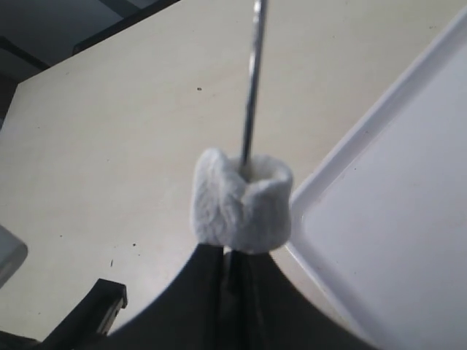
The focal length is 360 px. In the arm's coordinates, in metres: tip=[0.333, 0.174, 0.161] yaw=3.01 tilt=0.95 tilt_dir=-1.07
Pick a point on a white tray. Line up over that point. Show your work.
White tray: pixel (380, 213)
Going straight down, the gripper lands at: (390, 279)
Gap right in the picture ≈ 0.000 m
Gap up in the picture ≈ 0.047 m
Picture right, in the arm's axes = (cos(yaw), sin(yaw)) = (cos(3.01), sin(3.01)) = (-0.991, 0.131)
Picture up, in the arm's axes = (-sin(yaw), cos(yaw)) = (-0.131, -0.991)
Move = gap right × picture right + gap up × picture up = 0.000 × (-0.991, 0.131) + 0.047 × (-0.131, -0.991) = (-0.006, -0.047) m
Target = tip + move = (0.333, 0.174) + (-0.006, -0.047) = (0.327, 0.127) m
Length of the move = √((-0.006)² + (-0.047)²) = 0.047 m
Already lined up (within 0.02 m)? 0.047 ≥ 0.02, so no
